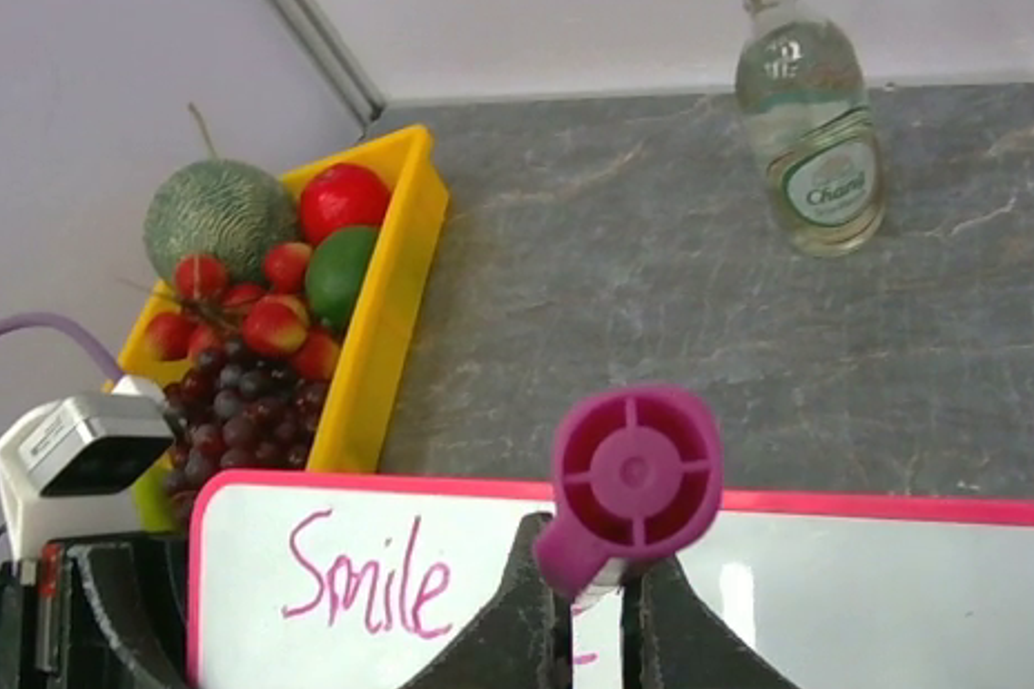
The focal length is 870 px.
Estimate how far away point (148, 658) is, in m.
0.331
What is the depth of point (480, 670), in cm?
9.1
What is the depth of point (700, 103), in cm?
65.7
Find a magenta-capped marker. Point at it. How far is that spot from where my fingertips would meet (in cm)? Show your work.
Where the fingertips would meet: pixel (599, 540), depth ≈ 14.9 cm
Magenta-capped marker: pixel (633, 449), depth ≈ 8.0 cm
Ahead = object depth − fingertip depth = 8.0 − 14.9 = -6.9 cm
Right of the fingertips ≈ 0.4 cm
Down from the fingertips ≈ -1.7 cm
Straight-line distance = √(ahead² + right² + down²) = √((-6.9)² + 0.4² + (-1.7)²) = 7.1 cm
